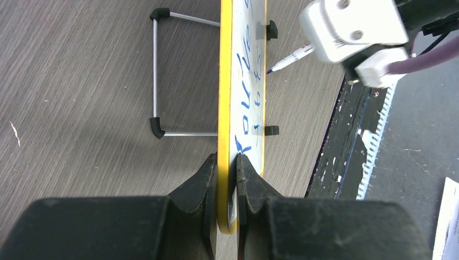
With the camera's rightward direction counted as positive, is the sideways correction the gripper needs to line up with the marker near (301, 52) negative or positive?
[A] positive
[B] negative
[A] positive
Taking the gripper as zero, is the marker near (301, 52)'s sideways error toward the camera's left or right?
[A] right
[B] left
[A] right
